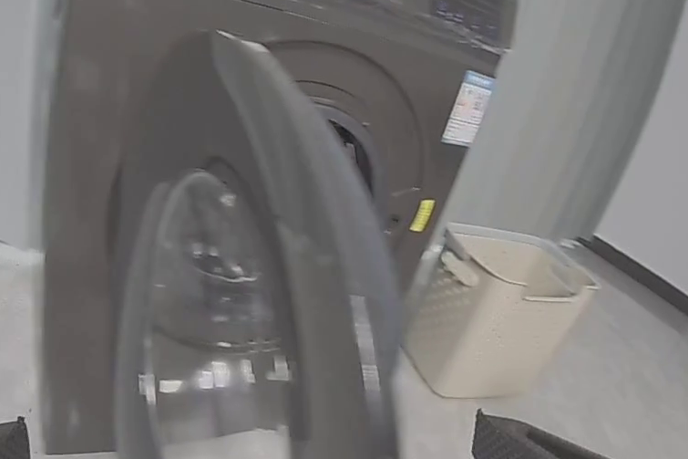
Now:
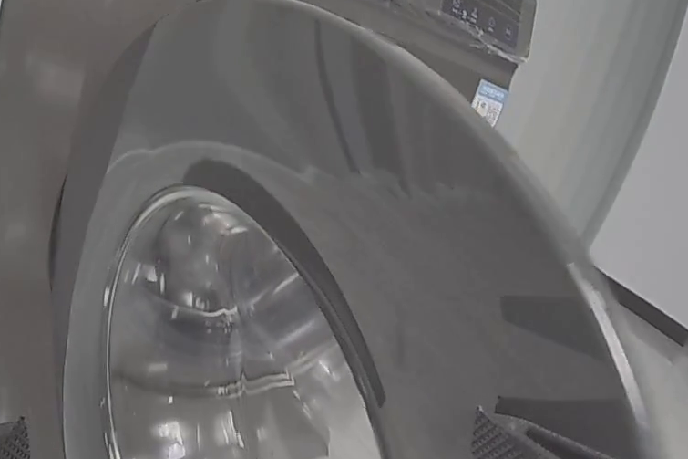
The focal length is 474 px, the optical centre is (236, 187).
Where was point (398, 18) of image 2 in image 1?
[391, 21]
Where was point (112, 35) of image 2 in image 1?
[153, 49]
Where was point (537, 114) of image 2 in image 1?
[544, 89]
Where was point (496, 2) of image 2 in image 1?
[479, 2]
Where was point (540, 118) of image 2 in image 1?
[548, 93]
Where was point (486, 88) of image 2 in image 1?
[473, 78]
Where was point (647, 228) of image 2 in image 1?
[655, 205]
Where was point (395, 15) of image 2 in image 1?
[387, 18]
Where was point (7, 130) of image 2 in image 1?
[69, 129]
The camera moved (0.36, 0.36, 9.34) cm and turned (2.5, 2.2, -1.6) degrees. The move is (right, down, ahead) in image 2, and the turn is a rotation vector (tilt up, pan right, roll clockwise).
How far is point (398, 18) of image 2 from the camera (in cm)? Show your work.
Same point in image 1: (391, 21)
Lens distortion: too large to triangulate
Depth by eye ≈ 45.9 cm
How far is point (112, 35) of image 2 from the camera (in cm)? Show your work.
Same point in image 1: (153, 49)
Lens distortion: too large to triangulate
Depth by eye ≈ 36.9 cm
